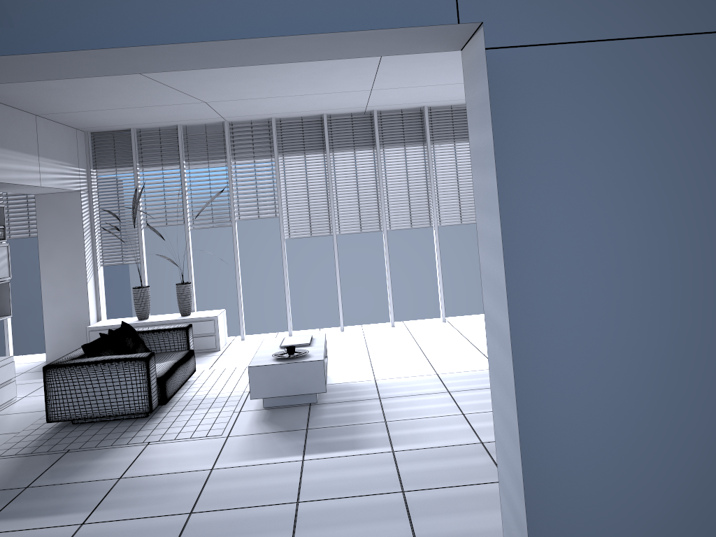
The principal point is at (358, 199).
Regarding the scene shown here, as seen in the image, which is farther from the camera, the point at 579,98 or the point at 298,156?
the point at 298,156

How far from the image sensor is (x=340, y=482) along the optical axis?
146 inches

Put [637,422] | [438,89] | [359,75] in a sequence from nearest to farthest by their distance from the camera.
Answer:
[637,422]
[359,75]
[438,89]

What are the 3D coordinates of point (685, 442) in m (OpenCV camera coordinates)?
(1.31, 0.97, 2.46)

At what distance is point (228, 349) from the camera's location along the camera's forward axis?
26.2ft

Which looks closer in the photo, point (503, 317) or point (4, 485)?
point (503, 317)

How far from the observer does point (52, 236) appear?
26.9ft

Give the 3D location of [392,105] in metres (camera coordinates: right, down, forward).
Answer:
(0.48, -1.30, 8.49)

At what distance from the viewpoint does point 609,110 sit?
8.14ft

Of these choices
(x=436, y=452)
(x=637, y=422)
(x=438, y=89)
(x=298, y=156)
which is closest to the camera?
(x=637, y=422)

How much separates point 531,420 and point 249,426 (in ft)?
9.94

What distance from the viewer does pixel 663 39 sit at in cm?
250

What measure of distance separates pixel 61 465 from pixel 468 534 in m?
2.99

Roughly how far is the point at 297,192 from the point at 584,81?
6.48 metres

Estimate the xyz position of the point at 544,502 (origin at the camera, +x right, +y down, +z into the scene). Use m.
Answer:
(0.73, 1.19, 2.43)

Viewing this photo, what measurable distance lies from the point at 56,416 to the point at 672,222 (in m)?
4.96

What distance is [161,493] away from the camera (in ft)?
12.3

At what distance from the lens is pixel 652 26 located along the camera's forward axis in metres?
2.50

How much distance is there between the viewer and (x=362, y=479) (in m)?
3.74

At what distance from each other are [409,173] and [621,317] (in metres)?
6.41

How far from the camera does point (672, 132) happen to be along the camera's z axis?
8.17 feet

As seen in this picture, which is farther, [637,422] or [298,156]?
[298,156]

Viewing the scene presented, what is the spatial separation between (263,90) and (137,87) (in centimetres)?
133
